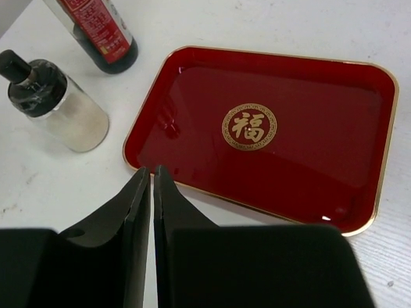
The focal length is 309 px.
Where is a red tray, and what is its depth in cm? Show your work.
Location: (318, 139)
Edge pixels: (149, 91), (386, 157)
Size in the image = √((386 - 149)² + (157 - 91)²) = 246 px
Real size ≈ 24.1 cm
Depth = focal length × real size / size in the image = 309 × 24.1 / 246 = 30.3 cm
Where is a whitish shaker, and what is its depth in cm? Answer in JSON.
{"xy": [56, 103], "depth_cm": 30.9}
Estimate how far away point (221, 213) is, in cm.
29.1
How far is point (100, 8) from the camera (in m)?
0.34
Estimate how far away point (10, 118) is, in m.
0.46
